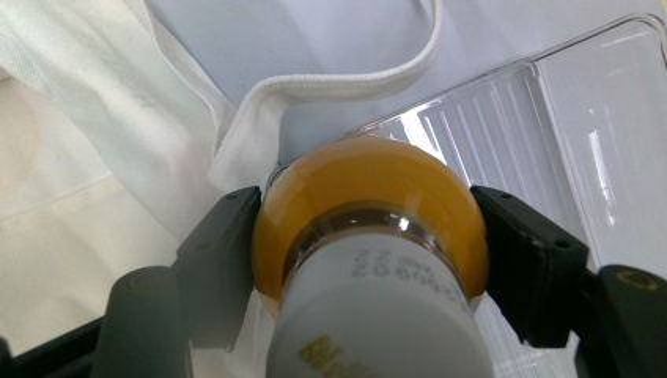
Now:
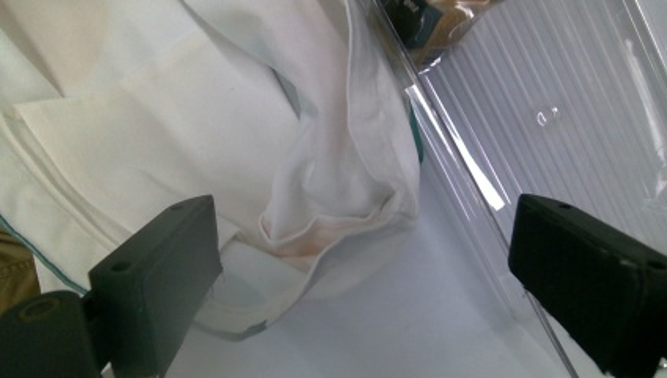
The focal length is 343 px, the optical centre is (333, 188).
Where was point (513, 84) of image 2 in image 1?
hidden
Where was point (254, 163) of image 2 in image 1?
hidden
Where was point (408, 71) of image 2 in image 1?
hidden
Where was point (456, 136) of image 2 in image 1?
hidden
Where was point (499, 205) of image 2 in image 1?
hidden
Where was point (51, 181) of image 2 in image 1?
out of view
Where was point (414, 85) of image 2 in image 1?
hidden
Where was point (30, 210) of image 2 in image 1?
out of view
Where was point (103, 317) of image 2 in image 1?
on the gripper
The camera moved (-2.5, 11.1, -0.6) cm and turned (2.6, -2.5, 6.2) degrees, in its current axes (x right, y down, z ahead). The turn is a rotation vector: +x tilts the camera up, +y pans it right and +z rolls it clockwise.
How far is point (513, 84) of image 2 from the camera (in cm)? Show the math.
In image 1: hidden, so can't triangulate
Depth by eye ≈ 21.8 cm
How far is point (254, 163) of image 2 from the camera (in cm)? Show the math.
In image 1: hidden, so can't triangulate
Depth by eye ≈ 23.4 cm
